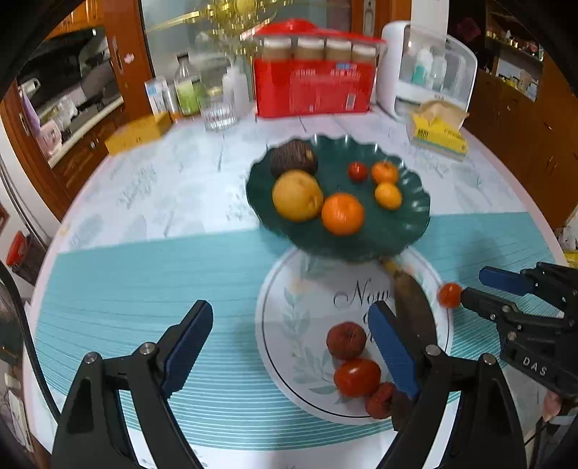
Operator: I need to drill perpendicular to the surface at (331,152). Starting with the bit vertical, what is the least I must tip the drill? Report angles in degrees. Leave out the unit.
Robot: 25
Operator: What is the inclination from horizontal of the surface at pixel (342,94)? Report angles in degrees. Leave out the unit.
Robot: 82
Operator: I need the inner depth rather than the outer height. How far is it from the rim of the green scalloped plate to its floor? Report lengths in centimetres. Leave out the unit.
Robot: 2.0
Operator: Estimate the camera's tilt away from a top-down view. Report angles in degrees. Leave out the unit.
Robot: 38
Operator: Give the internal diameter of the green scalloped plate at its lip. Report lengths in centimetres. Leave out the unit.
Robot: 22.3
